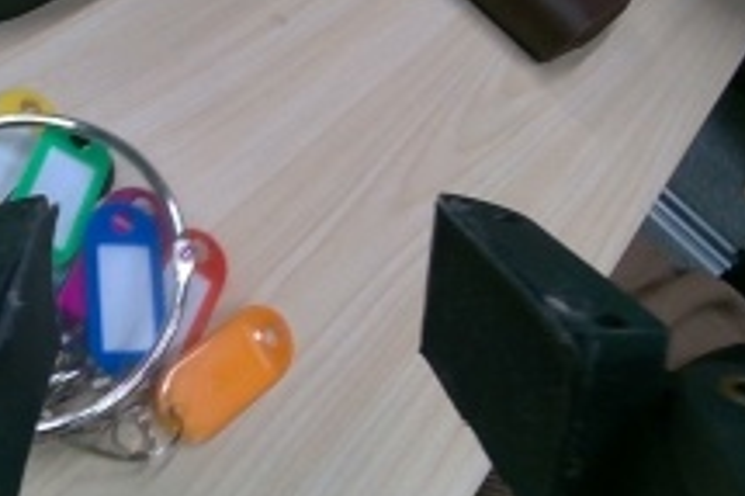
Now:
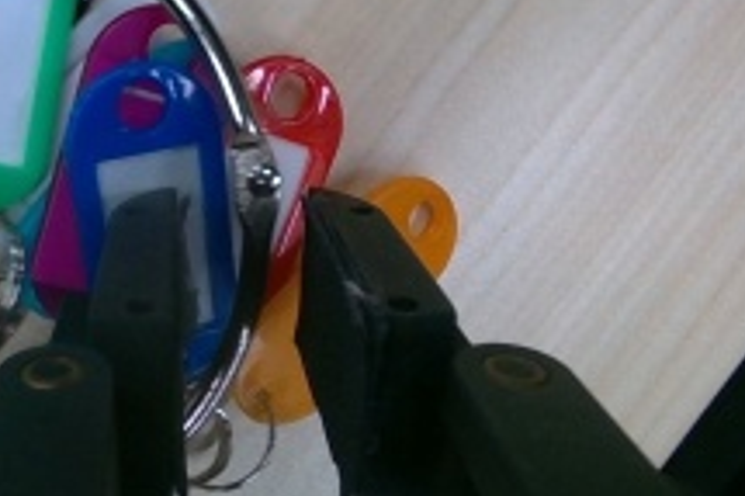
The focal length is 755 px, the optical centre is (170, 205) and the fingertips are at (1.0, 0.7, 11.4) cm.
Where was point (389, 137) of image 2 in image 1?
[256, 293]
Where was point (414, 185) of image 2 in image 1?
[269, 314]
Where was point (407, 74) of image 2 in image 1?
[266, 264]
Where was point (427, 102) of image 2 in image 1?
[277, 280]
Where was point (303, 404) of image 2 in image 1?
[204, 427]
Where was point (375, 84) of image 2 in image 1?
[249, 265]
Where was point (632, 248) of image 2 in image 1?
[403, 389]
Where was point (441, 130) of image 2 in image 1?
[285, 296]
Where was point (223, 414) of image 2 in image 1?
[145, 417]
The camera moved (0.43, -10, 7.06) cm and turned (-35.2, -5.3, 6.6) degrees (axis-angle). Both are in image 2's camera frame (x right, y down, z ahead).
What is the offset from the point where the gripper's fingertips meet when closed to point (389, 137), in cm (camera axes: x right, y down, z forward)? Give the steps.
Match in image 1: (256, 293)
Lens distortion: small
With the camera's turn undone = (256, 293) rotated by (35.2, 5.3, -6.6) degrees = (328, -226)
Parallax in y = -226 − 137 = -363 px
Pixels from centre = -226 − 205 = -431 px
Depth = (focal length × move down − pixels from centre × move ahead) ÷ parallax = (755 × (-10) − (-431) × 7.06) ÷ (-363) = (-7550 − (-3042.86)) ÷ (-363) = -4507.14 ÷ (-363) = 12.4 cm
Right of the camera = (x − centre x) × depth ÷ focal length = (389 − 170) × 12.4 ÷ 755 = 3.6 cm
Down from the camera = (y − centre y) × depth ÷ focal length = (137 − 205) × 12.4 ÷ 755 = -1.1 cm
Offset = (right, down, depth) − fingertips = (3.6, -1.1, 12.4) − (1.0, 0.7, 11.4) = (2.6, -1.8, 1.0) cm
Between the fingers? no
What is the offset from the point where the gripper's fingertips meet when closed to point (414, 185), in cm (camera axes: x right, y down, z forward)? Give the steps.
Match in image 1: (269, 314)
Lens distortion: small
With the camera's turn undone = (269, 314) rotated by (35.2, 5.3, -6.6) degrees = (343, -201)
Parallax in y = -201 − 185 = -386 px
Pixels from centre = -201 − 205 = -406 px
Depth = (focal length × move down − pixels from centre × move ahead) ÷ parallax = (755 × (-10) − (-406) × 7.06) ÷ (-386) = (-7550 − (-2866.36)) ÷ (-386) = -4683.64 ÷ (-386) = 12.1 cm
Right of the camera = (x − centre x) × depth ÷ focal length = (414 − 170) × 12.1 ÷ 755 = 3.9 cm
Down from the camera = (y − centre y) × depth ÷ focal length = (185 − 205) × 12.1 ÷ 755 = -0.3 cm
Offset = (right, down, depth) − fingertips = (3.9, -0.3, 12.1) − (1.0, 0.7, 11.4) = (2.9, -1.0, 0.7) cm
Between the fingers? maybe
